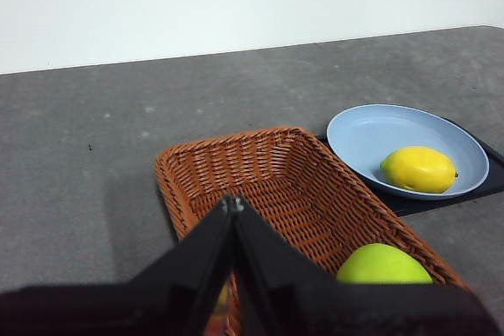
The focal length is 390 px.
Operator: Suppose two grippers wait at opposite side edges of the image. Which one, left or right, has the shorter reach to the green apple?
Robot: Right.
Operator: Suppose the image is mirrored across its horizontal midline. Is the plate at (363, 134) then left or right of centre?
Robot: Right.
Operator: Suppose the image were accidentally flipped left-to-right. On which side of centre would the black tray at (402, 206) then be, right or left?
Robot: Left.
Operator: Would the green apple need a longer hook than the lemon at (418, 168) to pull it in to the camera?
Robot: No.
